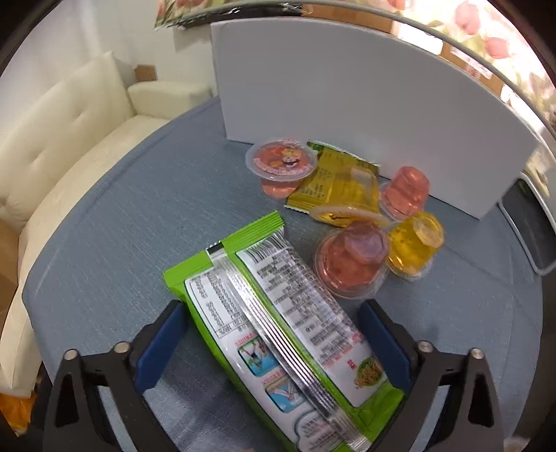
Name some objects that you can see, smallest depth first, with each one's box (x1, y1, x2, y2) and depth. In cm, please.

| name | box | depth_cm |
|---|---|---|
| red jelly cup | [314, 220, 389, 298] | 10.1 |
| yellow snack packet | [285, 141, 383, 227] | 12.5 |
| red jelly cup | [379, 166, 430, 221] | 12.8 |
| red jelly cup | [246, 139, 317, 199] | 12.9 |

